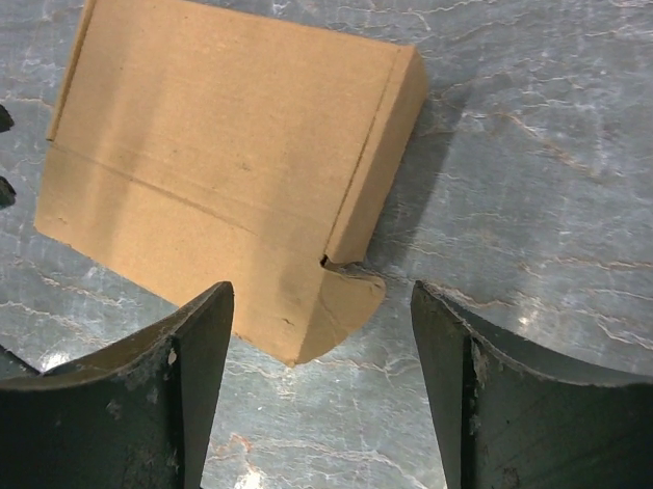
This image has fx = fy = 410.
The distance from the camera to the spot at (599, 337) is 17.6 centimetres.
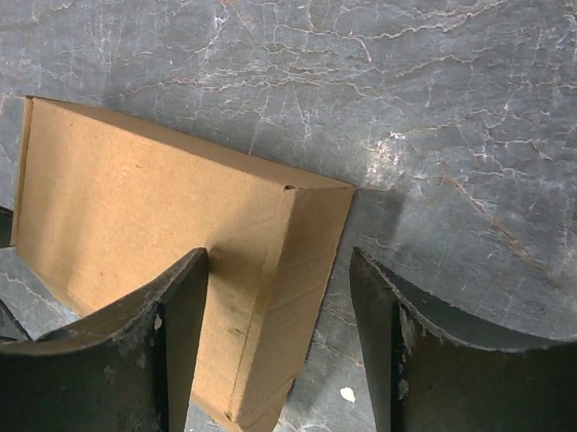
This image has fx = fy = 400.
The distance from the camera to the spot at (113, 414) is 6.6 centimetres.
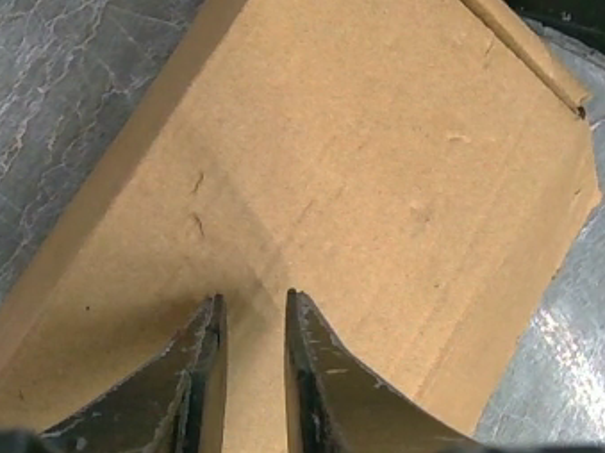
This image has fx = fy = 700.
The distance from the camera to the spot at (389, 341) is 16.9 centimetres.
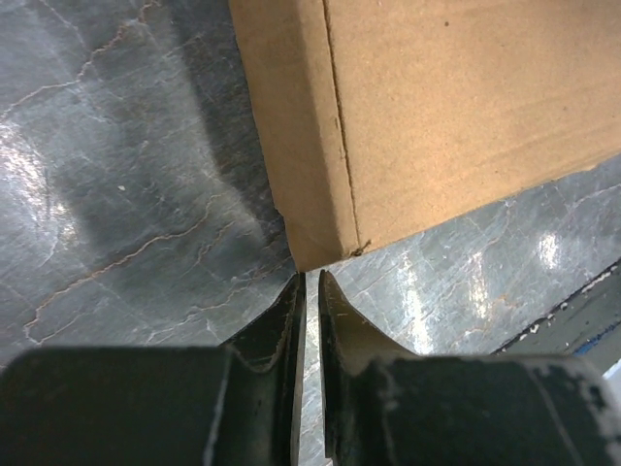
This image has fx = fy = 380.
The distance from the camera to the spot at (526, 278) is 23.6 centimetres.
